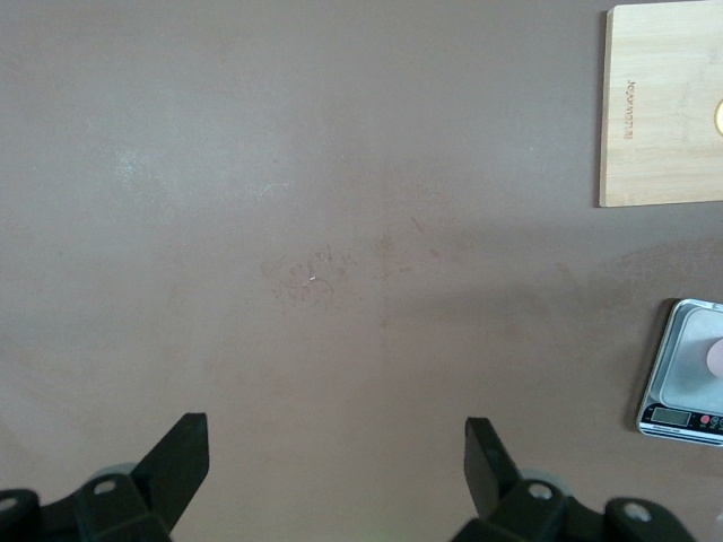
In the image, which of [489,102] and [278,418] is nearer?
[489,102]

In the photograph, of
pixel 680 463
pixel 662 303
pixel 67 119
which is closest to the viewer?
pixel 67 119

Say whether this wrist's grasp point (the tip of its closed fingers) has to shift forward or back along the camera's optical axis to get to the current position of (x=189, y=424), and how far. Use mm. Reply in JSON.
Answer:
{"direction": "back", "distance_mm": 25}

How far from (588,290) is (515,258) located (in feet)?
0.375

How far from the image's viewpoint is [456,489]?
2.135 ft

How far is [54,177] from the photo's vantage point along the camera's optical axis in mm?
548

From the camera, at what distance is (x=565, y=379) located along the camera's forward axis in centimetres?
62.4

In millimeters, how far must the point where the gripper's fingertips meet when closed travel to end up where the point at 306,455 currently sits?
514

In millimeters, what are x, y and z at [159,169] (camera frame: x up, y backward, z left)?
(134, -551, 260)

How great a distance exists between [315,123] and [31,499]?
509 millimetres

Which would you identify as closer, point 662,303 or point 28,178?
point 28,178

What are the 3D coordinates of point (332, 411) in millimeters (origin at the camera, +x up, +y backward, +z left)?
(-193, -621, 46)

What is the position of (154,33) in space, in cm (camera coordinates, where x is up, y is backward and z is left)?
(29.2, -52.1, 25.3)

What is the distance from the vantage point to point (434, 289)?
0.592 metres

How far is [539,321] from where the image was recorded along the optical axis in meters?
0.606

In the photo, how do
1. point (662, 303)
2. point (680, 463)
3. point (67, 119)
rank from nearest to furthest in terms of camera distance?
point (67, 119) < point (662, 303) < point (680, 463)

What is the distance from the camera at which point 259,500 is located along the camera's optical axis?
25.35 inches

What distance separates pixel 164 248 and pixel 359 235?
0.256 metres

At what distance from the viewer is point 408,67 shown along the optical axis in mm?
539

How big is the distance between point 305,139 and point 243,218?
0.422 ft

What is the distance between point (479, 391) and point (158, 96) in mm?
575

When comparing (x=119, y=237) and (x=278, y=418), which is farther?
(x=278, y=418)

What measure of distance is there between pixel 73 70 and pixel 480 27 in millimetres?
498

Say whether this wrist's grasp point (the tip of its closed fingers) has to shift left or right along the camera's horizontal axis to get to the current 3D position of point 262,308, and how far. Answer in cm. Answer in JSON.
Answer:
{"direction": "left", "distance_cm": 12.7}

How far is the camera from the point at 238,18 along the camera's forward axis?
522mm

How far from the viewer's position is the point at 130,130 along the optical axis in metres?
0.541

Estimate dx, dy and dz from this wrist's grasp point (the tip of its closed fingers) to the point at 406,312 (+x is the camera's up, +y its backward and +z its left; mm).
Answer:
(13, -433, -66)
